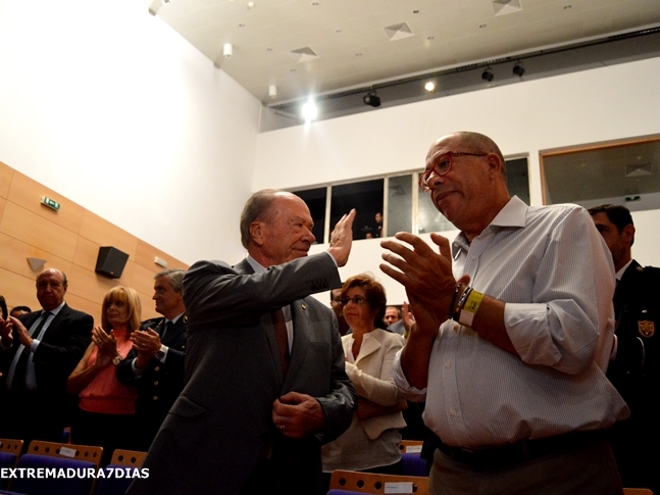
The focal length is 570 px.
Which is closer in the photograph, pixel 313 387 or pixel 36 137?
pixel 313 387

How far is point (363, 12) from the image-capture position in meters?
8.26

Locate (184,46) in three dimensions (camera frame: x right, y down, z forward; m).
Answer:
(-2.26, -3.12, 8.74)

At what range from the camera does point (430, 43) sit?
8.91 meters

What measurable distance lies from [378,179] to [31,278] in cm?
533

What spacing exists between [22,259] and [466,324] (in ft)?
18.4

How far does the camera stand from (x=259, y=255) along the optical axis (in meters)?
1.97

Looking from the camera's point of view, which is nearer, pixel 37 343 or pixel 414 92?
pixel 37 343

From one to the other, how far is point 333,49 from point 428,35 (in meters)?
1.54

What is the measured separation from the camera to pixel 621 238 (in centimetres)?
242

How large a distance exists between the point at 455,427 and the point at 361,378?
4.12ft

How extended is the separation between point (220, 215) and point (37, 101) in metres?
3.49

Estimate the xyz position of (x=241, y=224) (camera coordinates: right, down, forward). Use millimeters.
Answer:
(-324, -86, 2060)

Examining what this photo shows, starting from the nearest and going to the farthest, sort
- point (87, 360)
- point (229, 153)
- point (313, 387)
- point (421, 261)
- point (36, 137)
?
point (421, 261), point (313, 387), point (87, 360), point (36, 137), point (229, 153)

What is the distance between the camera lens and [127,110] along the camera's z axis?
7309 millimetres

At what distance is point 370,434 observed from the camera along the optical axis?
2.55m

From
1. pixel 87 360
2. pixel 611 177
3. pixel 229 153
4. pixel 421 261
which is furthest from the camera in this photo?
pixel 229 153

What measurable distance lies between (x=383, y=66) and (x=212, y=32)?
286cm

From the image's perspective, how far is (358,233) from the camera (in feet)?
30.1

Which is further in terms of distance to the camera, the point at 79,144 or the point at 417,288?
the point at 79,144

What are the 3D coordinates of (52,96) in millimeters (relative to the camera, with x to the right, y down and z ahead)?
(-3089, -1681, 6252)

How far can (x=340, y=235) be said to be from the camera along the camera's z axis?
1.85 meters

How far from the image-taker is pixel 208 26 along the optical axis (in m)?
8.65
